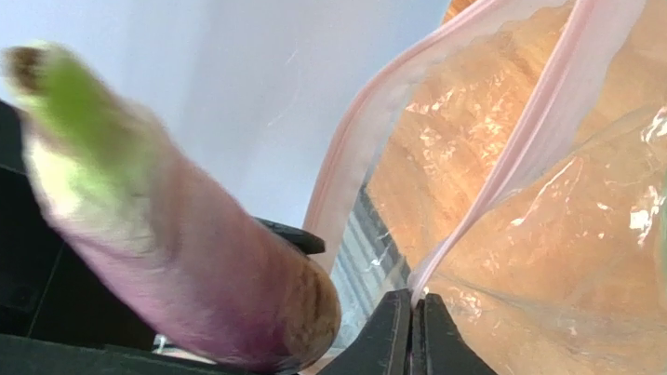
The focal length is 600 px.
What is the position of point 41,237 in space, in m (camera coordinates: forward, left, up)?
(0.222, 0.101, -0.018)

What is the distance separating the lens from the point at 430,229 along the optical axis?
24.44 inches

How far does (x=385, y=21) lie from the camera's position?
2.225 feet

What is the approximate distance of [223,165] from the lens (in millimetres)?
746

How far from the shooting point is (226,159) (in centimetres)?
74.1

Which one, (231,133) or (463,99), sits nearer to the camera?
(463,99)

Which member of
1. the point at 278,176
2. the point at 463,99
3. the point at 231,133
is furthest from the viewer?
the point at 278,176

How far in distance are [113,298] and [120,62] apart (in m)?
0.45

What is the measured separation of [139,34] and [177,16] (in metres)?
0.04

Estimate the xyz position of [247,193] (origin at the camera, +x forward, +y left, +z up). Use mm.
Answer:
(784, 105, -9)

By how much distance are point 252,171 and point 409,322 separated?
0.66 meters

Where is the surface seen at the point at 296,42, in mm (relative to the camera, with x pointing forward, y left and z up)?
(669, 37, 155)

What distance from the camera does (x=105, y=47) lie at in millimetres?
622

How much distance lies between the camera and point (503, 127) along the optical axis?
0.53 metres

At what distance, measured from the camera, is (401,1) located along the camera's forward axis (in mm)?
666

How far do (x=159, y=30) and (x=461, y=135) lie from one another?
315 mm

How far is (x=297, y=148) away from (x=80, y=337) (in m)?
0.54

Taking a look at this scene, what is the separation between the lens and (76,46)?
61.5 cm

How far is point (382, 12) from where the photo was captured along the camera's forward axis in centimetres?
67.0

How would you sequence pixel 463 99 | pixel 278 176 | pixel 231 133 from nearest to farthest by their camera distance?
pixel 463 99, pixel 231 133, pixel 278 176

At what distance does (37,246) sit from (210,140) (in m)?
0.51
